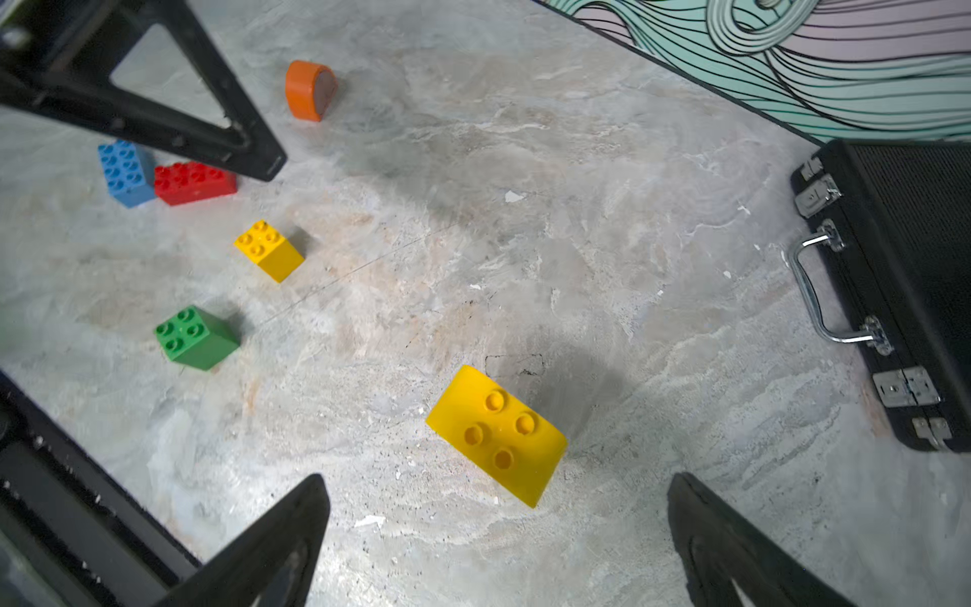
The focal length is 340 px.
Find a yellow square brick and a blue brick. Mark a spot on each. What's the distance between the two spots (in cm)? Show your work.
Yellow square brick: at (480, 418), depth ≈ 15.4 cm
Blue brick: at (126, 161), depth ≈ 33.8 cm
Difference across the image ≈ 40.1 cm
Depth difference = 33.8 − 15.4 = 18.4 cm
Total distance = √(difference across the image² + depth difference²) = √(40.1² + 18.4²) = 44.1 cm
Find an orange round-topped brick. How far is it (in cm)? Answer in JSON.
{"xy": [311, 81], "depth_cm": 38.3}
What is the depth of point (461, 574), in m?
0.261
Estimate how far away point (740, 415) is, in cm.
32.1
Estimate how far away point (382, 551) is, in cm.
26.2
